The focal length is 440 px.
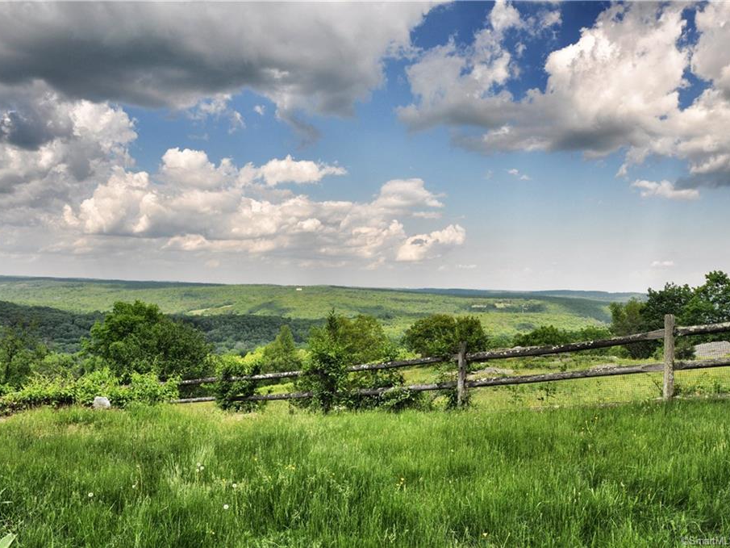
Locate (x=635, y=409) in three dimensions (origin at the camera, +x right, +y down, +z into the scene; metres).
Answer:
(4.35, 2.19, 7.02)

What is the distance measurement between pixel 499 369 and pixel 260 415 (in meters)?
25.3

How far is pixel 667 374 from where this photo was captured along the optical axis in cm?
841

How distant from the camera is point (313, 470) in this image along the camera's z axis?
14.2 ft

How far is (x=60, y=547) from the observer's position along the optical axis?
10.2ft

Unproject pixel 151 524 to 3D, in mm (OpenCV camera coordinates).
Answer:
(-1570, 1844, 3312)

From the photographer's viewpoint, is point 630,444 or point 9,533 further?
point 630,444

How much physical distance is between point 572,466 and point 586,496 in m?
0.88

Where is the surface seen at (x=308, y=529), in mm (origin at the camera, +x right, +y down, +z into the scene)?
(-403, 1835, 3202)

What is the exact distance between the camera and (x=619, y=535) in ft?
9.59

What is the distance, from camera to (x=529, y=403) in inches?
407

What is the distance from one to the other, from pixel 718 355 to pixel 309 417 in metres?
37.8

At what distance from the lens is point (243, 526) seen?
335cm

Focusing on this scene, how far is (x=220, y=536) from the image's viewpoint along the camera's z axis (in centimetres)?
322

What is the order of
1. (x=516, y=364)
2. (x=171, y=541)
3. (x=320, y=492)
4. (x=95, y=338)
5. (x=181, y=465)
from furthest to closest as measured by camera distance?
(x=95, y=338)
(x=516, y=364)
(x=181, y=465)
(x=320, y=492)
(x=171, y=541)

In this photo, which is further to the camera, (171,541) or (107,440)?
(107,440)

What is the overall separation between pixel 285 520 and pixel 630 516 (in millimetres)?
2616

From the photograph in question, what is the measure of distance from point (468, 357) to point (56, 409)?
10952 millimetres

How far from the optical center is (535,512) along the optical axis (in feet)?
11.0

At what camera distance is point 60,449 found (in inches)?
225

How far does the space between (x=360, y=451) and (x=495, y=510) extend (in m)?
2.01

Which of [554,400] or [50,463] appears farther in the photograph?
[554,400]

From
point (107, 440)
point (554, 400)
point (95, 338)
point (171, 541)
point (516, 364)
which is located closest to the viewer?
point (171, 541)
